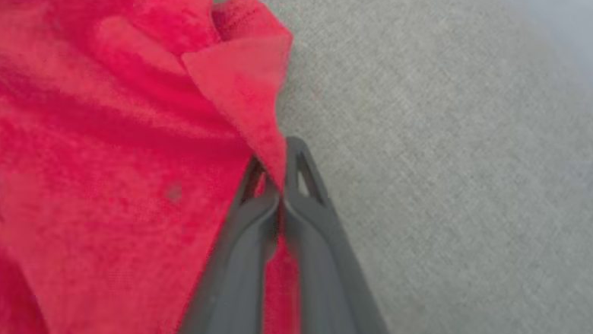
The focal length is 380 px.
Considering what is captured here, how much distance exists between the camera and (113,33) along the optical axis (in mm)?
140

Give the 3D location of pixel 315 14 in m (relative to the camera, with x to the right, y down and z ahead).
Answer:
(0.010, -0.082, 0.193)

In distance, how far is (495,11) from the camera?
238mm

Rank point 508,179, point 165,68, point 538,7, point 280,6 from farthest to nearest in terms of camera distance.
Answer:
point 538,7
point 508,179
point 280,6
point 165,68

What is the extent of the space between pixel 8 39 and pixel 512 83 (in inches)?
10.18

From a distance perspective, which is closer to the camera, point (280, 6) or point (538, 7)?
point (280, 6)

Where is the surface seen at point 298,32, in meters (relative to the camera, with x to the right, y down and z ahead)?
(0.001, -0.071, 0.188)

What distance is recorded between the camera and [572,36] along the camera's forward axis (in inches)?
15.63

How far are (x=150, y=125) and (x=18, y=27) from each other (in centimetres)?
6.2

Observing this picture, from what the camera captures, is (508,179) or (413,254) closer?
(413,254)

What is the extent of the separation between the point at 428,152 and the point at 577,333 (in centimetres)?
12.8

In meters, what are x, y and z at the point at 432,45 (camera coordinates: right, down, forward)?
(0.079, -0.071, 0.212)

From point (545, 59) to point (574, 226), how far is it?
0.354 ft

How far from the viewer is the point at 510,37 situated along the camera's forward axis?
0.237 meters

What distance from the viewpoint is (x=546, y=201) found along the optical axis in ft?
0.711

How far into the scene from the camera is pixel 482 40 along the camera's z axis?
0.226 m

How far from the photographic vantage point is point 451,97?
0.209 metres

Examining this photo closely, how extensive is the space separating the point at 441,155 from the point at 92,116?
16.8 cm

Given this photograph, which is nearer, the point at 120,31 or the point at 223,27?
the point at 120,31

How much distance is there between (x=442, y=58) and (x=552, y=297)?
0.143m

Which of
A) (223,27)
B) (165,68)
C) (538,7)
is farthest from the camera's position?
(538,7)

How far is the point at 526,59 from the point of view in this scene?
0.776 feet

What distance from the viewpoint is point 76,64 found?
13.5cm
